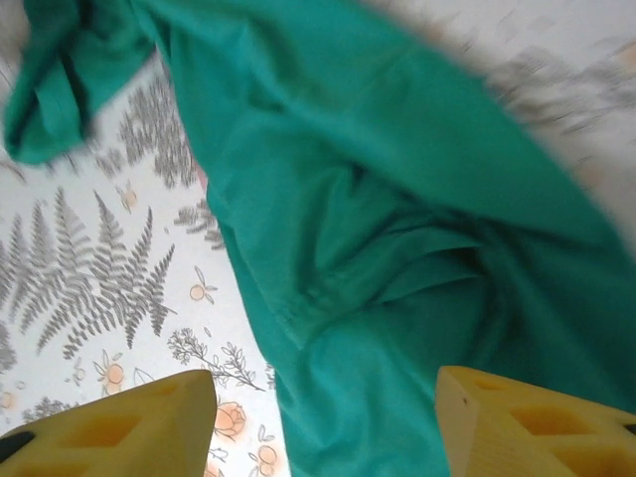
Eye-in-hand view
distance, fingertips to the cloth at <404, 236> = 7.8cm
